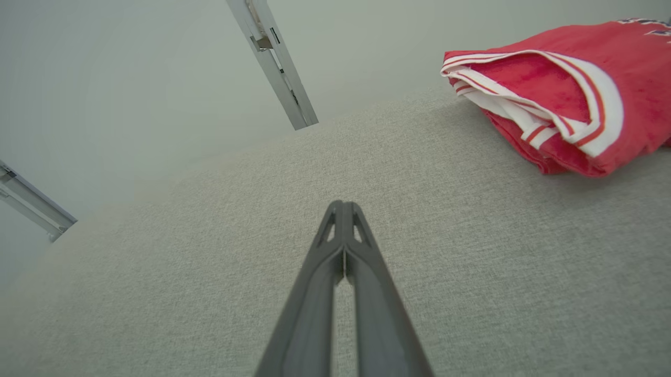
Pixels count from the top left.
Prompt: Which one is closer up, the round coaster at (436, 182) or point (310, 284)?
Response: I can't tell, because I don't see any round coaster.

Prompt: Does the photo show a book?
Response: No

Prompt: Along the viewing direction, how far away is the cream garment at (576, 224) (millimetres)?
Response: I'd need a view that shows the cream garment, and this one doesn't.

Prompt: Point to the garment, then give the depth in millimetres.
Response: (565, 99), 183 mm

